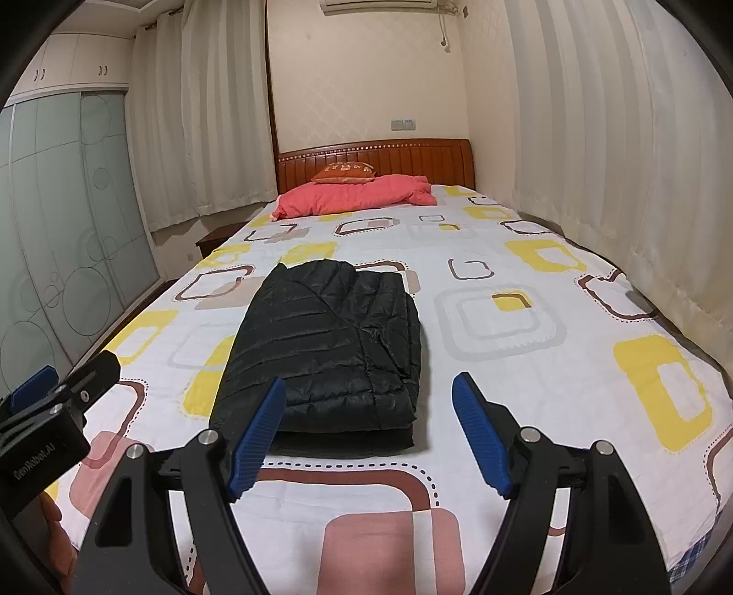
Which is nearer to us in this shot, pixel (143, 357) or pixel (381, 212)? pixel (143, 357)
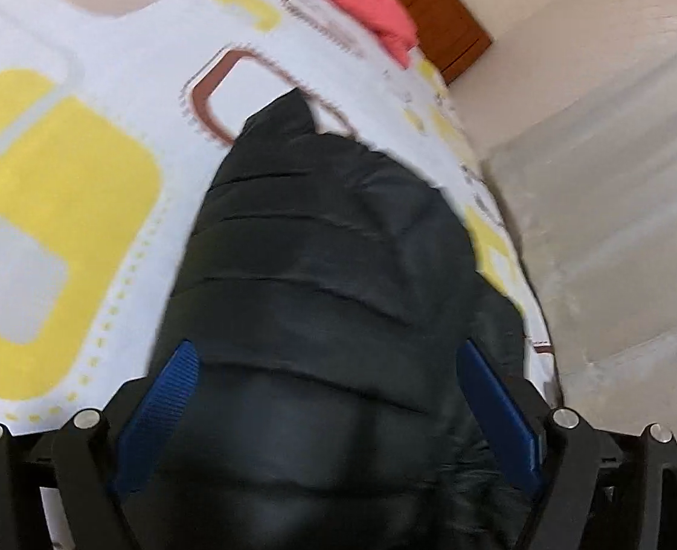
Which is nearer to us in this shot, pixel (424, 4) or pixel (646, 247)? pixel (646, 247)
